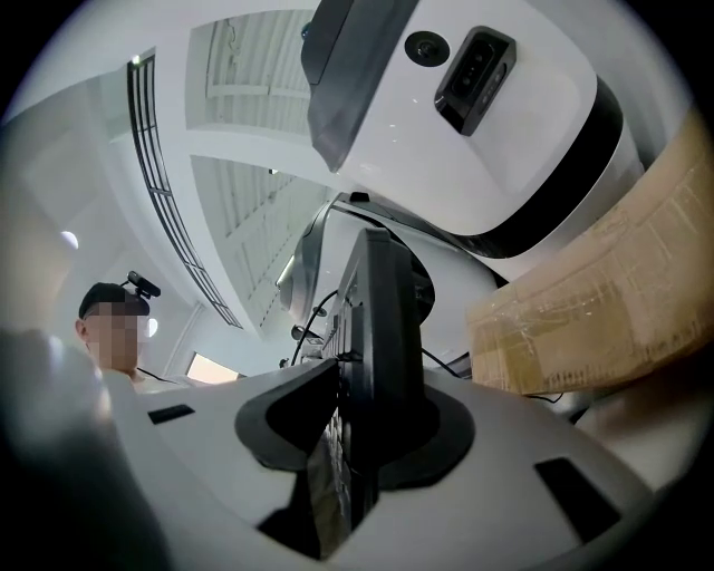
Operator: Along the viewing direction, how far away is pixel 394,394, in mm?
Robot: ~58 millimetres
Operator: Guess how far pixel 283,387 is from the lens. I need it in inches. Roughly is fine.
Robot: ~3 inches
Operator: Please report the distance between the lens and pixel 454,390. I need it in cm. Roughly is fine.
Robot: ~7 centimetres
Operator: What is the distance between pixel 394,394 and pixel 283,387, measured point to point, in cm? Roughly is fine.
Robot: ~5 centimetres
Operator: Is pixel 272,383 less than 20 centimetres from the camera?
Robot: yep
